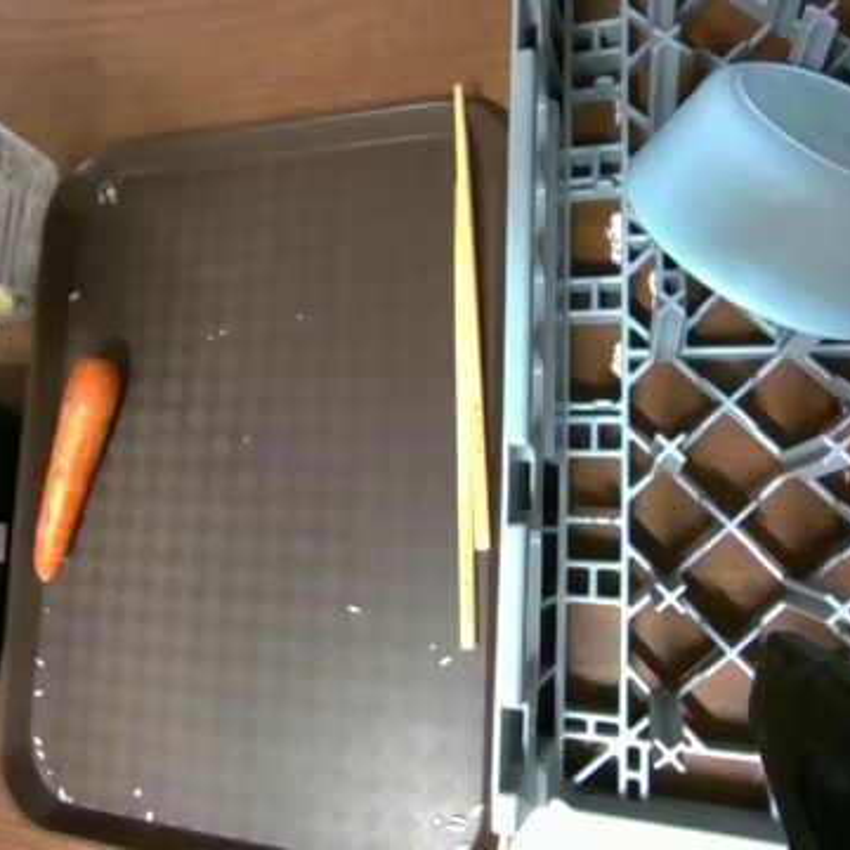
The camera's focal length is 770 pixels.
<question>what sideways move puts the gripper in line with the brown tray at pixel (246, 692)? (Unit: centimetres)</question>
<answer>6.4 cm to the left</answer>
<question>what sideways move puts the gripper in line with the white bowl at pixel (792, 190)? (Unit: centimetres)</question>
<answer>13.7 cm to the right</answer>
<question>what sideways move puts the gripper in line with the orange carrot at pixel (90, 402)? (Unit: centimetres)</question>
<answer>16.0 cm to the left</answer>
